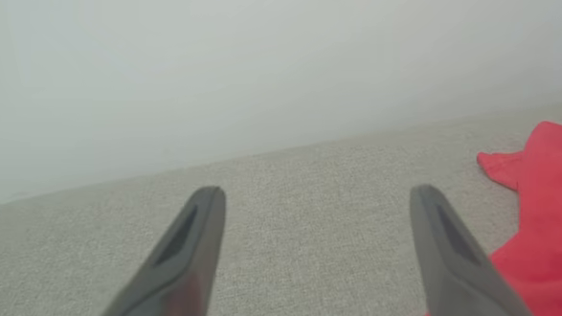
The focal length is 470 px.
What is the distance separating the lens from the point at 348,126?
26.74 inches

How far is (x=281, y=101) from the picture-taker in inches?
25.79

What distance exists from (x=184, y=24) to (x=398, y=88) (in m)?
0.30

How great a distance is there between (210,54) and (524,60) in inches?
17.59

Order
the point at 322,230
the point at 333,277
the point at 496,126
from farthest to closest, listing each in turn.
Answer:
1. the point at 496,126
2. the point at 322,230
3. the point at 333,277

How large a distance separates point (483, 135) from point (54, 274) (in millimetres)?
379

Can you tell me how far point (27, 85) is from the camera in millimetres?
625

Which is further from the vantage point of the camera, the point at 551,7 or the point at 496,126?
the point at 551,7

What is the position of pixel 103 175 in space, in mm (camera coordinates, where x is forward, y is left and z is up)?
(690, 250, -25)

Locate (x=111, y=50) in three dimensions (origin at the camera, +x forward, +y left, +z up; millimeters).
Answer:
(611, 211, 134)

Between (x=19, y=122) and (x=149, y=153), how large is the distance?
0.545ft

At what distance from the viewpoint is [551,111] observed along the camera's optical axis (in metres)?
0.46

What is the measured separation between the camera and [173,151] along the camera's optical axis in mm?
681

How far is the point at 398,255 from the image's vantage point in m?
0.30

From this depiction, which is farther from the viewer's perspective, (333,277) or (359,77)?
(359,77)

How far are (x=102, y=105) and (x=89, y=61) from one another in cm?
5.9

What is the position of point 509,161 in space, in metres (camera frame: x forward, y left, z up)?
(0.351, -0.179, -0.002)

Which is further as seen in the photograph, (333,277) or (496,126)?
(496,126)

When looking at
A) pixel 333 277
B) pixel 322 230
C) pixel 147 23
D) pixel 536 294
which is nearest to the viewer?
pixel 536 294

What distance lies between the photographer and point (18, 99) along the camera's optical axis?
0.63 meters

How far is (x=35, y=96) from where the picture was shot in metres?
0.63

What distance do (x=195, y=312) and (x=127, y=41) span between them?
57.5cm

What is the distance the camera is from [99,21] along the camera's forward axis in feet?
1.95
